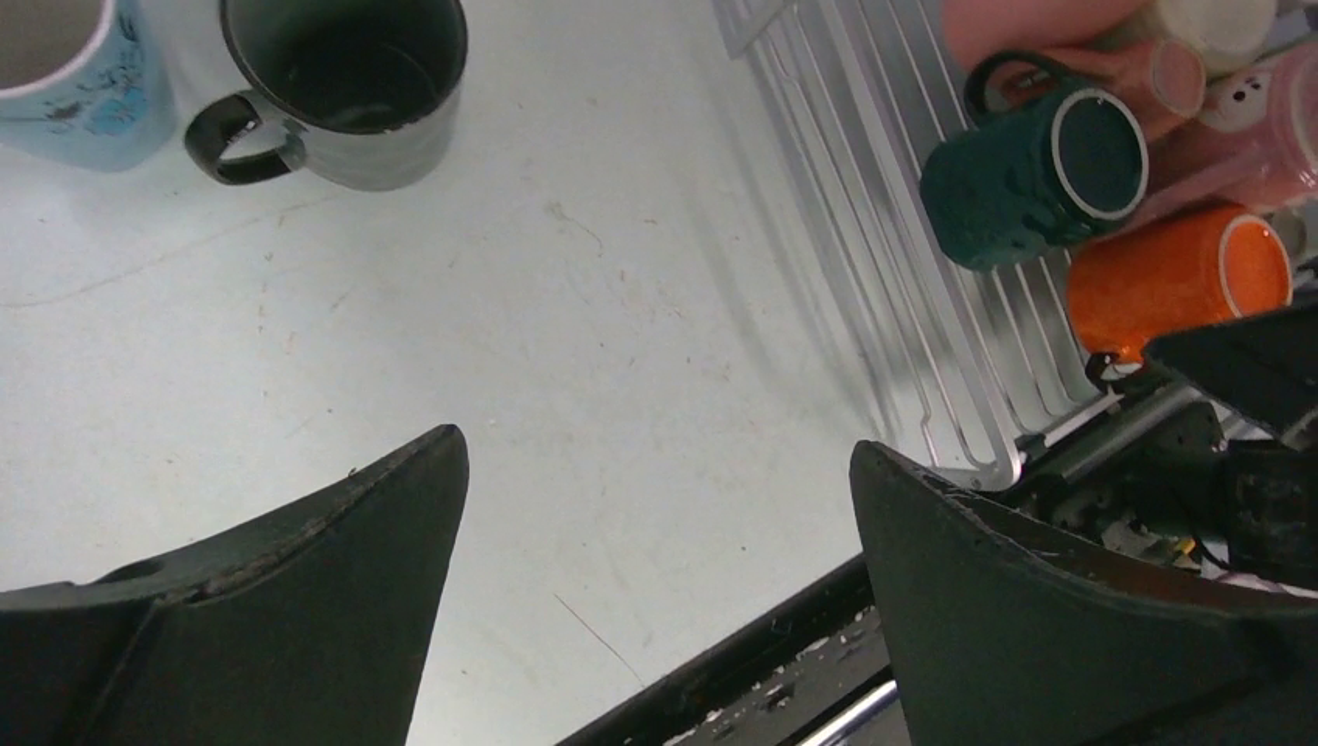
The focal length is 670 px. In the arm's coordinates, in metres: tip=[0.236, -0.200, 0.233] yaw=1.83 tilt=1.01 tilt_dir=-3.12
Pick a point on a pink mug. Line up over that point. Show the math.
Pink mug: pixel (1155, 76)
Where the gripper would land: (517, 445)
Error right in the image ≈ 0.317 m
Error up in the image ≈ 0.194 m
Image right, in the arm's axes = (cos(yaw), sin(yaw)) = (cos(1.83), sin(1.83)) = (-0.256, 0.967)
Image up, in the arm's axes = (-sin(yaw), cos(yaw)) = (-0.967, -0.256)
Move = error right × image right + error up × image up = 0.317 × (-0.256, 0.967) + 0.194 × (-0.967, -0.256) = (-0.269, 0.257) m
Target = tip + move = (0.236, -0.200) + (-0.269, 0.257) = (-0.033, 0.057) m
Length of the move = √((-0.269)² + 0.257²) = 0.372 m
Lined up before the move (within 0.02 m)? 0.372 ≥ 0.02, so no
